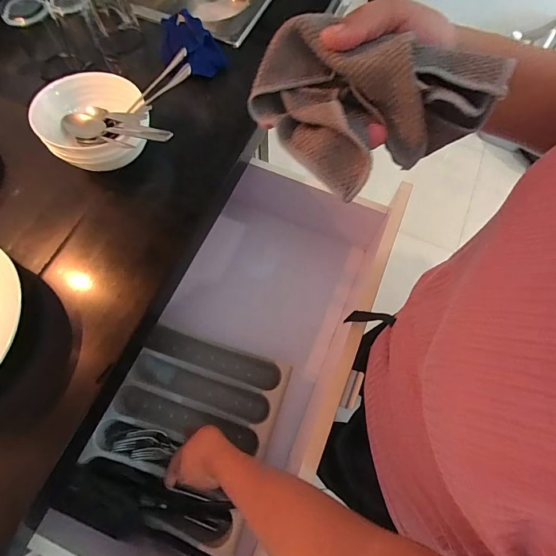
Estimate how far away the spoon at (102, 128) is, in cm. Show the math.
Opposite edges: (64, 130), (172, 133)
Physical span across the line of sight ≈ 14.0 cm
Span in pixels = √((172 − 64)² + (133 − 130)²) = 108 px
Focal length ≈ 350 px
Depth = focal length × physical span / span in pixels = 350 × 14.0 / 108 = 45.4 cm
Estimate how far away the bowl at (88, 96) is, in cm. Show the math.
Opposite edges: (41, 141), (146, 141)
Physical span across the line of sight ≈ 14.4 cm
Span in pixels = 146 − 41 = 105 px
Depth = focal length × physical span / span in pixels = 350 × 14.4 / 105 = 48.0 cm
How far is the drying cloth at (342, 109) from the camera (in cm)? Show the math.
Opposite edges: (257, 67), (481, 126)
Physical span across the line of sight ≈ 15.4 cm
Span in pixels = √((481 − 257)² + (126 − 67)²) = 232 px
Depth = focal length × physical span / span in pixels = 350 × 15.4 / 232 = 23.2 cm
